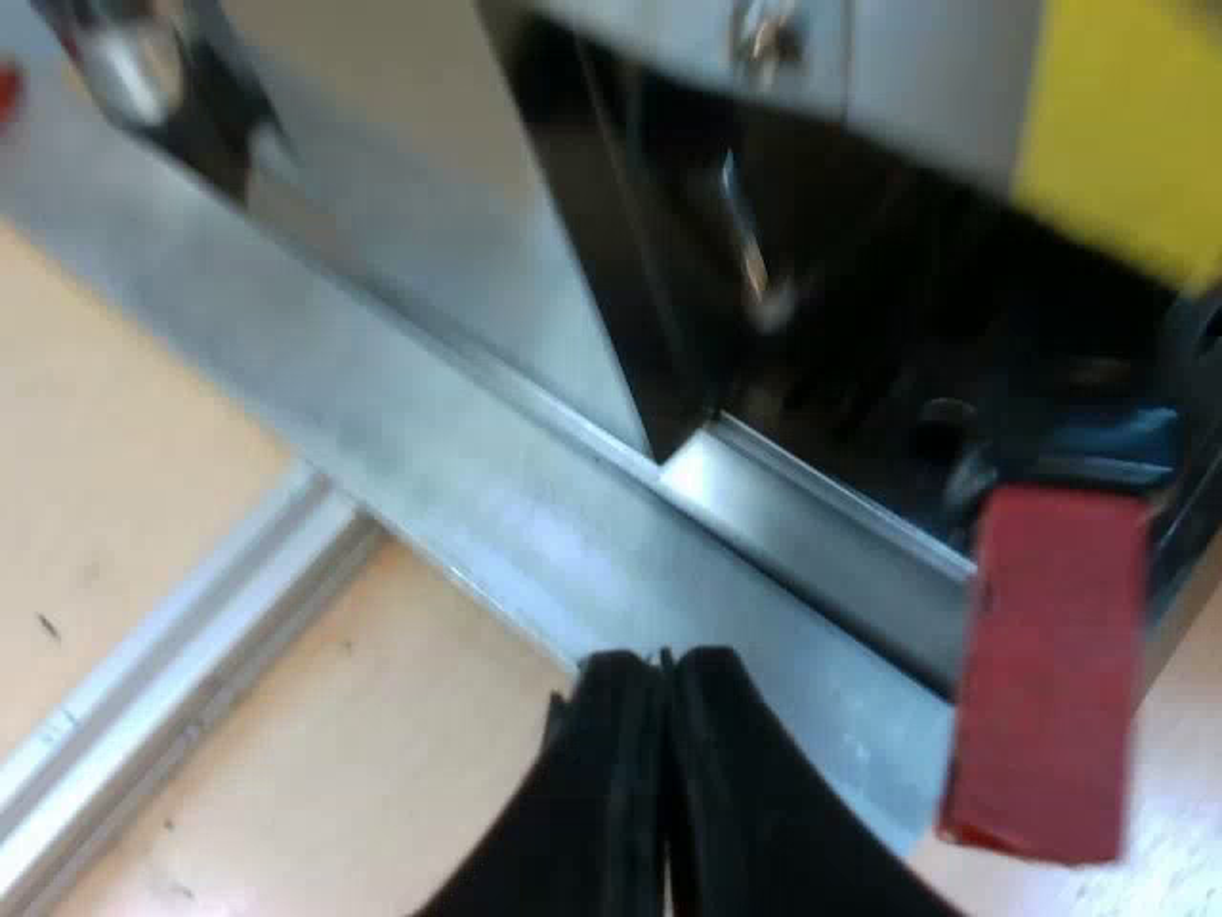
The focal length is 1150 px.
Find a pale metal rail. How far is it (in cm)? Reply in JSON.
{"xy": [172, 660], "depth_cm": 34.0}
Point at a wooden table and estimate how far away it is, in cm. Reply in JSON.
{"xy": [134, 440], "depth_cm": 40.6}
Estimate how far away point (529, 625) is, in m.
0.30
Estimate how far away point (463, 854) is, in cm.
33.2
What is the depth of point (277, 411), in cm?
34.3
